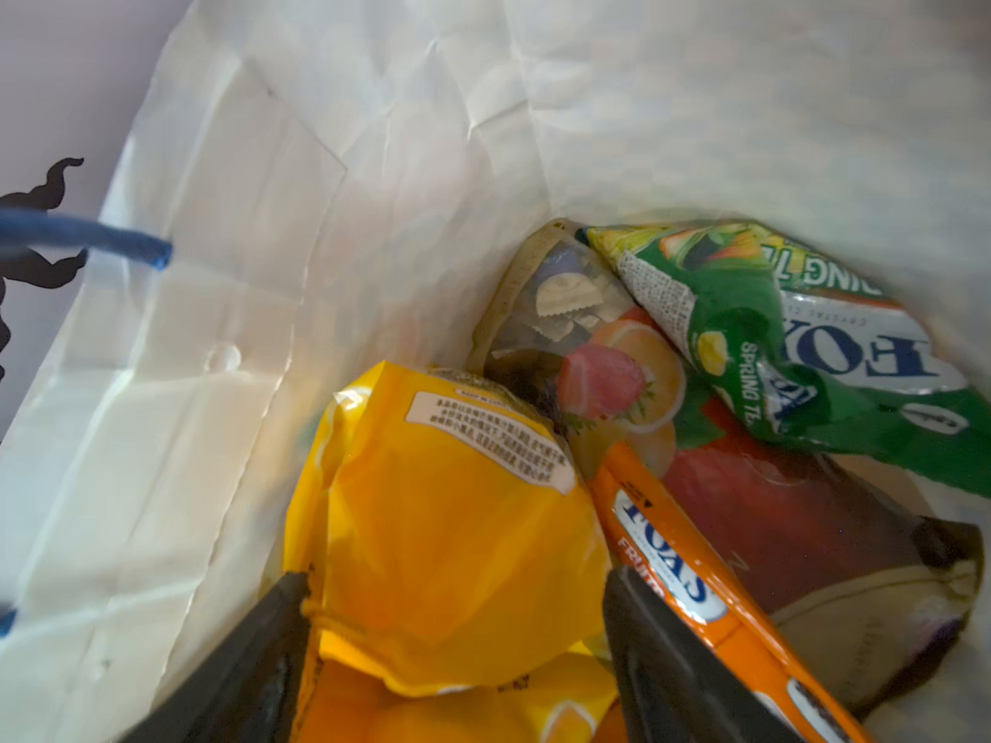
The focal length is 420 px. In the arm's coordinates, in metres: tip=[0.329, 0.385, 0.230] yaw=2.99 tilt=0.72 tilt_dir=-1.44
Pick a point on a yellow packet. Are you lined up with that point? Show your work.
Yellow packet: pixel (445, 540)
Going straight down, the gripper lands at: (468, 582)
Gap right in the picture ≈ -0.006 m
Gap up in the picture ≈ 0.009 m
Picture right, in the arm's axes = (cos(yaw), sin(yaw)) = (cos(2.99), sin(2.99)) = (-0.989, 0.151)
Picture up, in the arm's axes = (-sin(yaw), cos(yaw)) = (-0.151, -0.989)
Move = gap right * picture right + gap up * picture up = -0.006 * (-0.989, 0.151) + 0.009 * (-0.151, -0.989) = (0.005, -0.010) m
New position = tip + move = (0.329, 0.385) + (0.005, -0.010) = (0.334, 0.375) m
Length of the move = sqrt(0.005^2 + (-0.010)^2) = 0.011 m
Lined up (within 0.02 m)? 0.011 < 0.02, so yes
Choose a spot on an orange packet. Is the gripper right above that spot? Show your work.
Orange packet: pixel (656, 540)
Going straight down, the gripper lands at: (468, 582)
Gap right in the picture ≈ 0.053 m
Gap up in the picture ≈ 0.003 m
Picture right, in the arm's axes = (cos(yaw), sin(yaw)) = (cos(2.99), sin(2.99)) = (-0.989, 0.151)
Picture up, in the arm's axes = (-sin(yaw), cos(yaw)) = (-0.151, -0.989)
Move = gap right * picture right + gap up * picture up = 0.053 * (-0.989, 0.151) + 0.003 * (-0.151, -0.989) = (-0.053, 0.005) m
New position = tip + move = (0.329, 0.385) + (-0.053, 0.005) = (0.276, 0.390) m
Length of the move = sqrt((-0.053)^2 + 0.005^2) = 0.053 m
Lined up (within 0.02 m)? 0.053 >= 0.02, so no
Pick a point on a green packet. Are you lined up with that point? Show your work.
Green packet: pixel (817, 360)
Going straight down, the gripper lands at: (468, 582)
Gap right in the picture ≈ 0.115 m
Gap up in the picture ≈ 0.061 m
Picture right, in the arm's axes = (cos(yaw), sin(yaw)) = (cos(2.99), sin(2.99)) = (-0.989, 0.151)
Picture up, in the arm's axes = (-sin(yaw), cos(yaw)) = (-0.151, -0.989)
Move = gap right * picture right + gap up * picture up = 0.115 * (-0.989, 0.151) + 0.061 * (-0.151, -0.989) = (-0.123, -0.043) m
New position = tip + move = (0.329, 0.385) + (-0.123, -0.043) = (0.206, 0.342) m
Length of the move = sqrt((-0.123)^2 + (-0.043)^2) = 0.130 m
Lined up (within 0.02 m)? 0.130 >= 0.02, so no
